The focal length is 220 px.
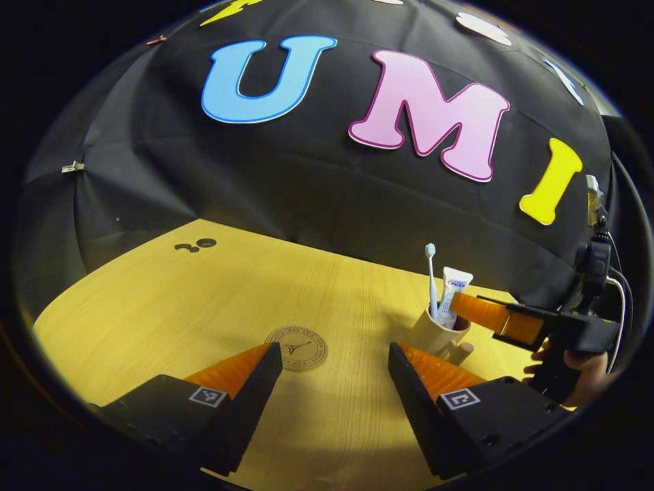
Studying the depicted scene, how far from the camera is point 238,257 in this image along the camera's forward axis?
0.462 metres

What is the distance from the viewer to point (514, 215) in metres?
0.414

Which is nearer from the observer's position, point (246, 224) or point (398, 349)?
point (398, 349)

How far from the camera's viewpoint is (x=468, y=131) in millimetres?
344

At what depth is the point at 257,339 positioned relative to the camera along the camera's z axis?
0.873 ft

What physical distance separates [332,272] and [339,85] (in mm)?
473

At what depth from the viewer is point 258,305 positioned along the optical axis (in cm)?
33.6

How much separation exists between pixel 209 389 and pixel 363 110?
0.508 metres

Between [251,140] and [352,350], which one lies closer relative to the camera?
[352,350]

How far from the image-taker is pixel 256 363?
0.108 m

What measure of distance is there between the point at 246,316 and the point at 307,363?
126mm

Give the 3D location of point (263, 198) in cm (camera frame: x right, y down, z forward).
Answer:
(-16.2, -13.6, 52.4)

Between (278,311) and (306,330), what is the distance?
0.194 ft

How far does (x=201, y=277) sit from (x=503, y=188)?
0.709m

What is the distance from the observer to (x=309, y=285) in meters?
0.422

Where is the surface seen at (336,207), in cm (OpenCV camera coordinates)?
(2.1, -10.2, 50.8)

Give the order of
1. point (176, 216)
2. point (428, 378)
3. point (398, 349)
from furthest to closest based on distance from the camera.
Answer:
point (176, 216)
point (398, 349)
point (428, 378)

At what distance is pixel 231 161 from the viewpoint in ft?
1.550

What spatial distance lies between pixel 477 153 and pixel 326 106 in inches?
13.86

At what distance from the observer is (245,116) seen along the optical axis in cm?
38.8

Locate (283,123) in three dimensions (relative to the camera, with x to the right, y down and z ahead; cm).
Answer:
(-10.0, -30.2, 40.3)

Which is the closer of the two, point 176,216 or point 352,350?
point 352,350

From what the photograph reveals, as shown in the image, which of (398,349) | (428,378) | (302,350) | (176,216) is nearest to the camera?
(428,378)
